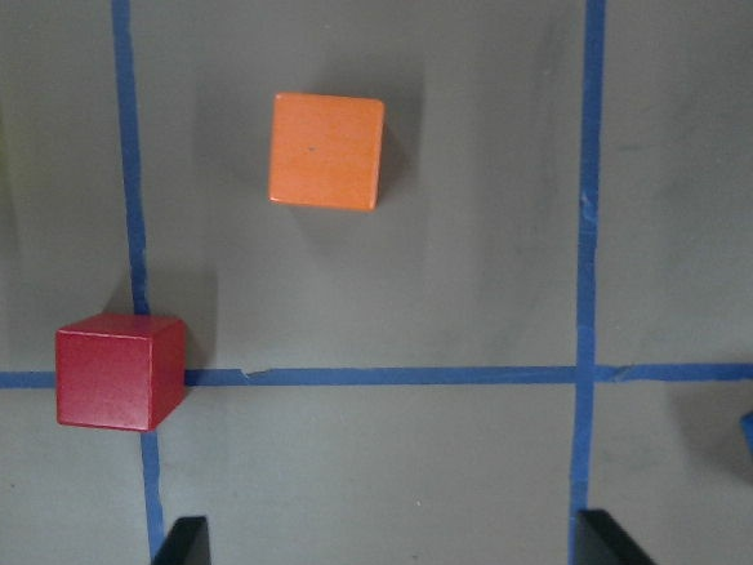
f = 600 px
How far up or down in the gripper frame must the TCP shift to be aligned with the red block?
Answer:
Up 2 centimetres
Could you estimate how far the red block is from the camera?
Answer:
29 centimetres
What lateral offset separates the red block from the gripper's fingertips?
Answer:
Left 12 centimetres
